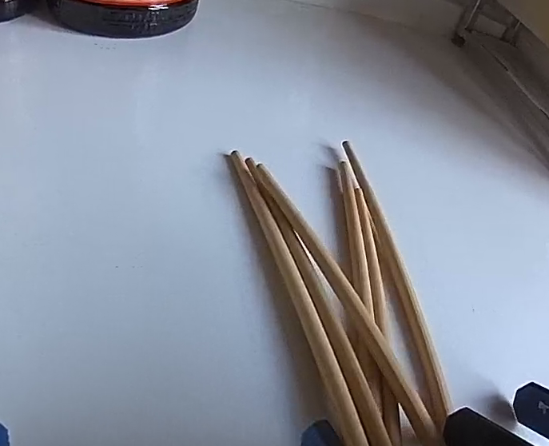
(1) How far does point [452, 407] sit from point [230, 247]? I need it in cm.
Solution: Best guess: 11.1 cm.
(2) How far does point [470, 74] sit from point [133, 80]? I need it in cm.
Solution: Best guess: 31.5 cm.
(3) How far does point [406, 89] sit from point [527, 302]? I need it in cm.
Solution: Best guess: 17.5 cm.
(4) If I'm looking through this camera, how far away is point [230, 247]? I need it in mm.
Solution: Looks like 193 mm.
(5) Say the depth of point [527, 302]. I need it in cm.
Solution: Somewhere near 23.8 cm.
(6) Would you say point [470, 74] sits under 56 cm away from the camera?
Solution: Yep
